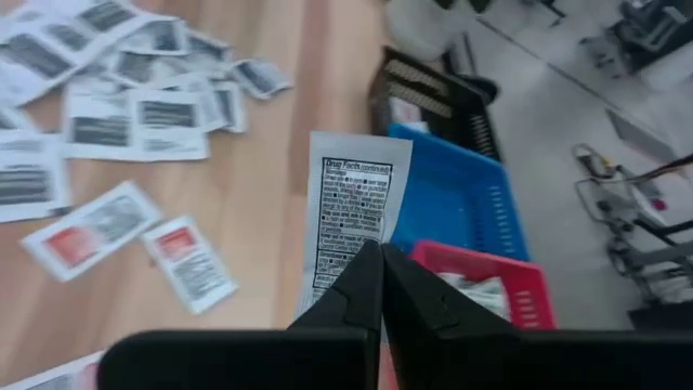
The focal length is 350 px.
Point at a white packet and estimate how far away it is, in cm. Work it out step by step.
Position in the image: (179, 248)
Endpoints: (163, 224), (216, 302)
Span in the image = √((216 - 163)² + (302 - 224)²) = 94 px
Physical span ≈ 6.3 cm
Depth = focal length · physical span / span in the image = 350 · 6.3 / 94 = 23.5 cm
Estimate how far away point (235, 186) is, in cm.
27.2
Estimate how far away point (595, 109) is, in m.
3.61
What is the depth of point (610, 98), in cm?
393.1
